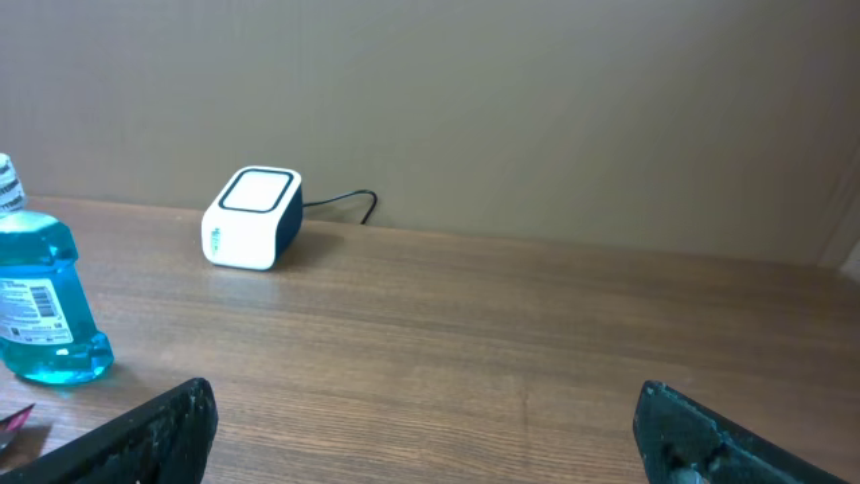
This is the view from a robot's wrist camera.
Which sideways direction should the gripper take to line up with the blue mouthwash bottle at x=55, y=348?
left
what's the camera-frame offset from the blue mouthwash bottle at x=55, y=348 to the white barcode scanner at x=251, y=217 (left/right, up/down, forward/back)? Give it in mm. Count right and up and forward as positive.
77, 107, 174
